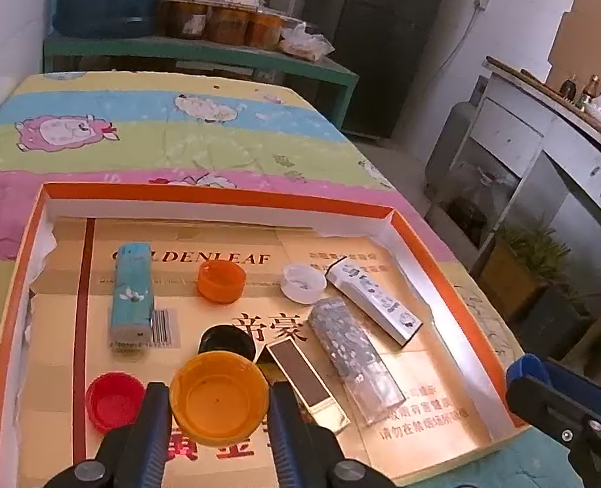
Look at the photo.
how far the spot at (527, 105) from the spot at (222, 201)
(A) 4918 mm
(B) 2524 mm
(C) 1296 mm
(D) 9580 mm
(C) 1296 mm
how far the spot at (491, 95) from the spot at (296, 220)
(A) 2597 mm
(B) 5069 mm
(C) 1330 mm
(C) 1330 mm
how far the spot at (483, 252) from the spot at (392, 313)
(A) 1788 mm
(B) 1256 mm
(B) 1256 mm
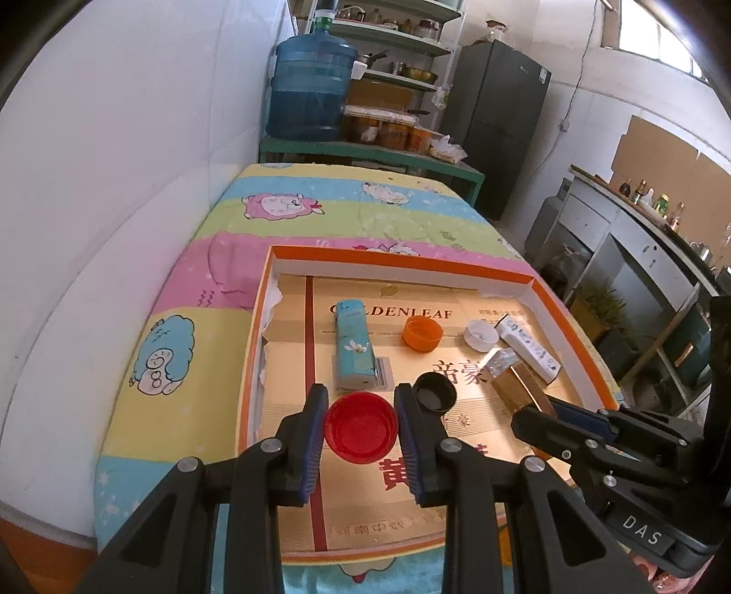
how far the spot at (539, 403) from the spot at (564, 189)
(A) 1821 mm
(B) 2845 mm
(A) 1821 mm
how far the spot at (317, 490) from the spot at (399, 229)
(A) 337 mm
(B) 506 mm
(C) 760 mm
(A) 337 mm
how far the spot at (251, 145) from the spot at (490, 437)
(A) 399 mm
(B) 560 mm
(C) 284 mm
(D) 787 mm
(D) 787 mm
